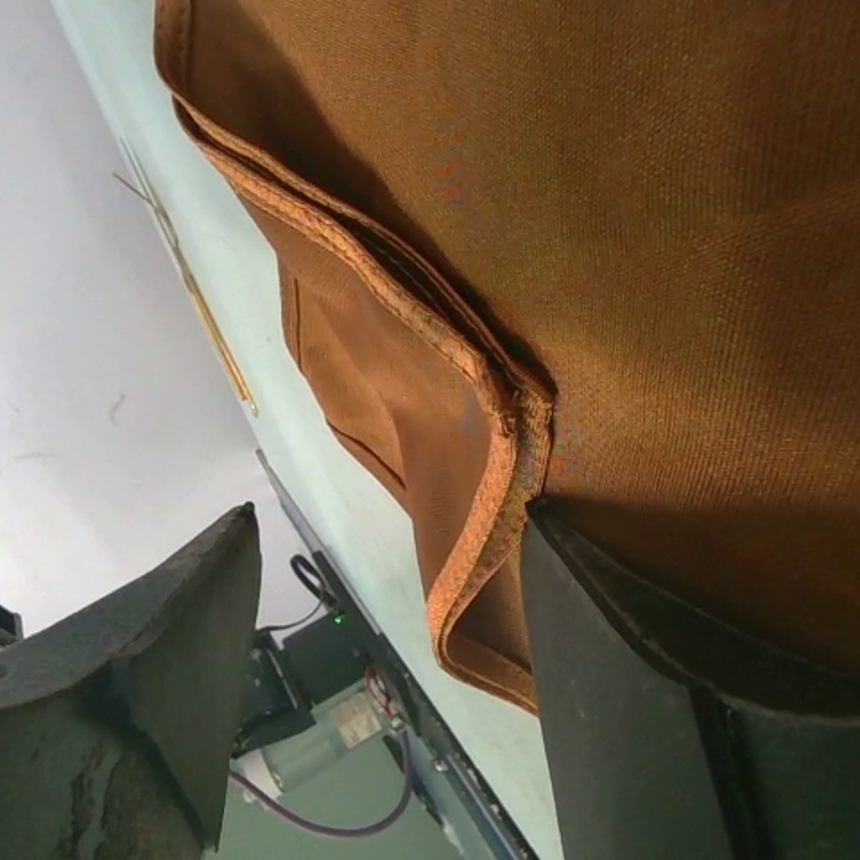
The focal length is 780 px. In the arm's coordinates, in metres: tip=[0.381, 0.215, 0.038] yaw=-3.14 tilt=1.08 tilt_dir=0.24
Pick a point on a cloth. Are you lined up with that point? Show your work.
Cloth: pixel (717, 246)
Spot straight below the gripper: (482, 471)
Error right in the image ≈ 0.018 m
Error up in the image ≈ 0.082 m
Image right, in the arm's axes = (cos(yaw), sin(yaw)) = (cos(-3.14), sin(-3.14)) = (-1.000, -0.002)
Image up, in the arm's axes = (-sin(yaw), cos(yaw)) = (0.002, -1.000)
Move = error right * image right + error up * image up = 0.018 * (-1.000, -0.002) + 0.082 * (0.002, -1.000) = (-0.018, -0.082) m
New position = tip + move = (0.381, 0.215) + (-0.018, -0.082) = (0.363, 0.133) m
Distance to move = sqrt((-0.018)^2 + (-0.082)^2) = 0.084 m
Lined up (within 0.02 m)? 0.084 >= 0.02, so no
